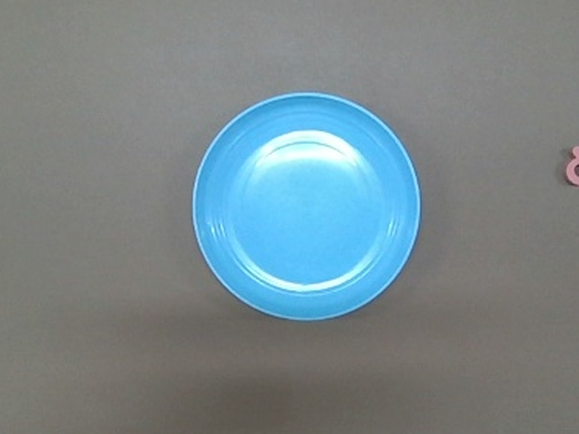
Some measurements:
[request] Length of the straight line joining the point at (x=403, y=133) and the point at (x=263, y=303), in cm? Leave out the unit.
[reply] 19.8
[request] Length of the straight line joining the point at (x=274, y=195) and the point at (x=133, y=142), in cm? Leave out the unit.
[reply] 13.5
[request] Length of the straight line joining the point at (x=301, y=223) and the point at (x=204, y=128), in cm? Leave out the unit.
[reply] 12.1
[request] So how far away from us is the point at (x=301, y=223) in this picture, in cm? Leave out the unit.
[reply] 54.2
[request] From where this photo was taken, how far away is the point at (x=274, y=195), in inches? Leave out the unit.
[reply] 21.3
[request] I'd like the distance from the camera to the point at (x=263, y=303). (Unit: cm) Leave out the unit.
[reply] 53.2
